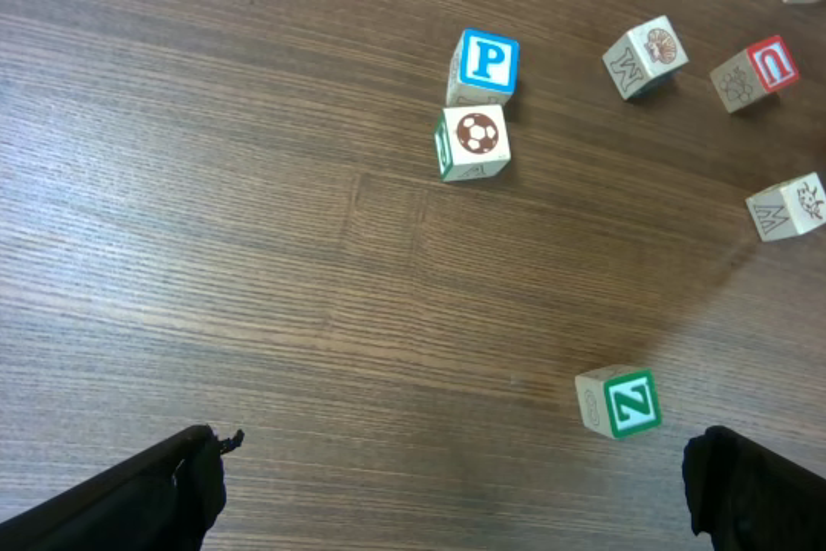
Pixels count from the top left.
Q1. How far does the hand have to reach forward to get level with the arch-letter cube at pixel [487, 52]?
A1. 20.6 cm forward.

Q2. Tell me the sideways distance I'd have to cover to line up with the arch-letter cube at pixel [487, 52].
A2. Probably 1.3 cm to the right.

Q3. I'd like to know the vertical offset, gripper frame, from my fingers' line to the arch-letter cube at pixel [487, 52].
A3. Around 6.4 cm up, I think.

